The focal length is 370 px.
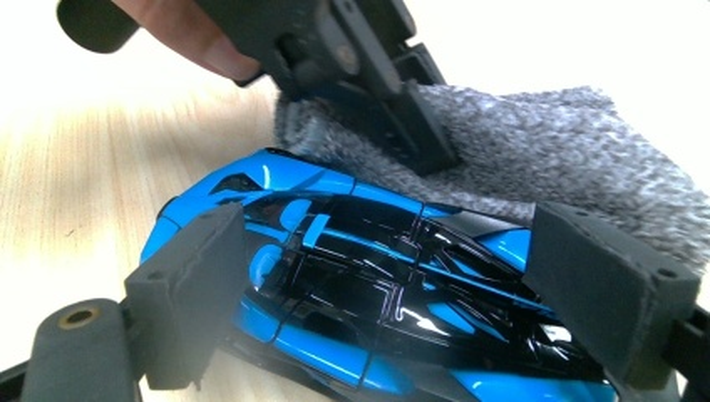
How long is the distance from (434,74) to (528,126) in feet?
0.13

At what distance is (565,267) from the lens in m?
0.07

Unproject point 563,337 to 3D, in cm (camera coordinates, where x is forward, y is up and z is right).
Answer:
(7.9, -3.0, 4.6)

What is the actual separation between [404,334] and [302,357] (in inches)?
1.03

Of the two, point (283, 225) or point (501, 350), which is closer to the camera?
point (501, 350)

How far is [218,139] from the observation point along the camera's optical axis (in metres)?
0.18

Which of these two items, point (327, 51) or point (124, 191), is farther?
point (124, 191)

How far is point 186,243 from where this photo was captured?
7.0 cm

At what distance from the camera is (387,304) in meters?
0.09

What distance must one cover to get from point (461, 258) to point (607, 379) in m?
0.04

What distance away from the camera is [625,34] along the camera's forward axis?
231 millimetres

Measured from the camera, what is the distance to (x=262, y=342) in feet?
0.30

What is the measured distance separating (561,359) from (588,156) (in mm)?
60

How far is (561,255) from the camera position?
0.07 metres

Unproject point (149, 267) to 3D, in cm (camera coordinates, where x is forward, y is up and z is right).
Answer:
(6.3, -1.2, -3.6)

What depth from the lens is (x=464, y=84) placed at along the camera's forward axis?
200 millimetres

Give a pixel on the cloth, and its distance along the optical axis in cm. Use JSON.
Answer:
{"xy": [543, 159], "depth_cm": 11.1}

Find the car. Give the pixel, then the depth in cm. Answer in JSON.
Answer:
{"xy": [377, 309], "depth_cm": 8.9}
